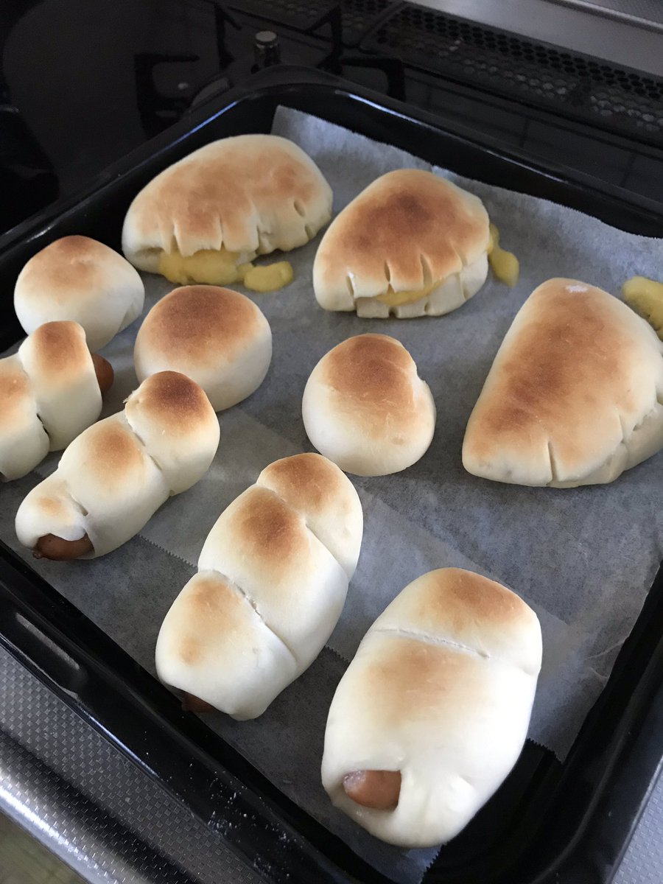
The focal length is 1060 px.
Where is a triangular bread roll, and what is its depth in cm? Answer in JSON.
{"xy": [228, 204], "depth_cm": 48.1}
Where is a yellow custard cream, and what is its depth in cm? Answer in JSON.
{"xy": [222, 270], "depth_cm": 48.5}
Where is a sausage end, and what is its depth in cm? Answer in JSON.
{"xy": [62, 548], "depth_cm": 38.0}
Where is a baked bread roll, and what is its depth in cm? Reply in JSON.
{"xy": [433, 708], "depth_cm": 33.3}
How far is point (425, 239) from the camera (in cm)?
46.6
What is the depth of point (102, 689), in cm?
34.8
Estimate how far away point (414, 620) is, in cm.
35.5
